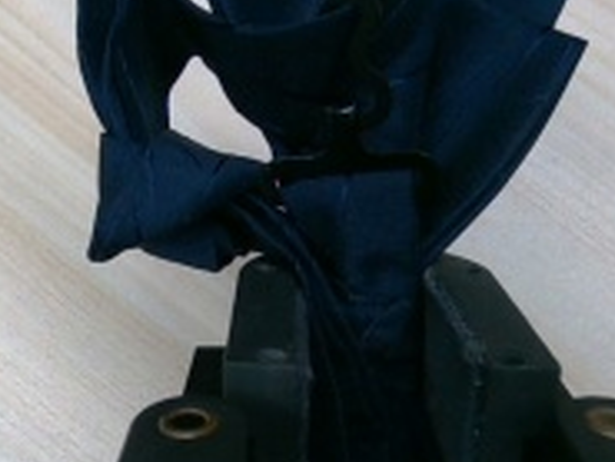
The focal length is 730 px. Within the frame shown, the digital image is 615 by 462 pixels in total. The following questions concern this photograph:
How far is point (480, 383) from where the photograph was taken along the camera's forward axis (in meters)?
0.073

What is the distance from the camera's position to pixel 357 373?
0.310 ft

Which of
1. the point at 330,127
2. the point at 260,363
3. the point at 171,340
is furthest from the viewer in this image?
the point at 171,340

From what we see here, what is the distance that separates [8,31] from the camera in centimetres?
18.2

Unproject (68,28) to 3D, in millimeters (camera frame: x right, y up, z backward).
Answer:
(-60, 51, -183)

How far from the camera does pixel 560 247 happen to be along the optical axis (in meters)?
0.174

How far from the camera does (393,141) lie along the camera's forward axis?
98 mm

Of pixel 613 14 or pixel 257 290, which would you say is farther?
pixel 613 14

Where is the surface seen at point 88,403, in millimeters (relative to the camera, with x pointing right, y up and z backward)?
(-51, -40, -164)

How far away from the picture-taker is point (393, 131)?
0.322ft

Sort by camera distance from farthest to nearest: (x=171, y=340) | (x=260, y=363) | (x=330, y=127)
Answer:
(x=171, y=340) > (x=330, y=127) > (x=260, y=363)

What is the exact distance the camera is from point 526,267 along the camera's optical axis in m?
0.173

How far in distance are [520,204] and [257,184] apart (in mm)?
98

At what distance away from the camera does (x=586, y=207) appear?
17.6cm

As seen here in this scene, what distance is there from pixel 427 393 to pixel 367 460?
1.2cm

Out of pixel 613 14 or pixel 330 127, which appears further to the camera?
pixel 613 14

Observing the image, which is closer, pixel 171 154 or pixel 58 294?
pixel 171 154

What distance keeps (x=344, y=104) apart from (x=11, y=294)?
0.109 meters

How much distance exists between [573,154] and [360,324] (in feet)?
0.348

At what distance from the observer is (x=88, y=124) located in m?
0.178

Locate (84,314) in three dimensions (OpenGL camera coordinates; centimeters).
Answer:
(-5.2, -2.0, -16.8)

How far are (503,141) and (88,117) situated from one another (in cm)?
11.6

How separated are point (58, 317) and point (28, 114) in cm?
5.1
